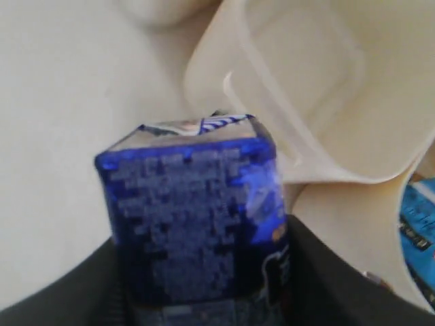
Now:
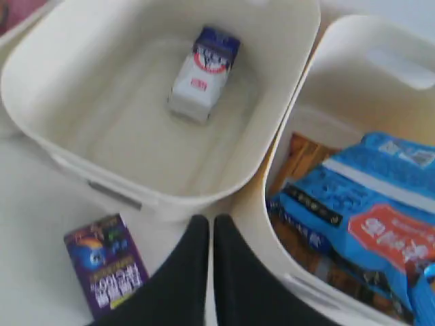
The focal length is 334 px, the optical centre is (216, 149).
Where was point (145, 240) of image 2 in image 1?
hidden
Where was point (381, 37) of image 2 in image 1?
out of view
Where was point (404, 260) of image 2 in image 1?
out of view
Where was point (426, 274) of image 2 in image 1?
out of view
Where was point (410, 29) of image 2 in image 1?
out of view
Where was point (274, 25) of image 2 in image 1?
[416, 44]
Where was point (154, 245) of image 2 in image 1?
hidden
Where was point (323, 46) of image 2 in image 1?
out of view
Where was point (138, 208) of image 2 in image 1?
hidden
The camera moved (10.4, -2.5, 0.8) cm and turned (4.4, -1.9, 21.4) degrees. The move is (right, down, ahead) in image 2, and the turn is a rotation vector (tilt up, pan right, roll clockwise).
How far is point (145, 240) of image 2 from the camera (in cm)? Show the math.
Same point in image 1: hidden, so can't triangulate
Depth ≈ 32.1 cm
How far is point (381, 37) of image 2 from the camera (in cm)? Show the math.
Same point in image 1: out of view, so can't triangulate
Depth ≈ 31.6 cm
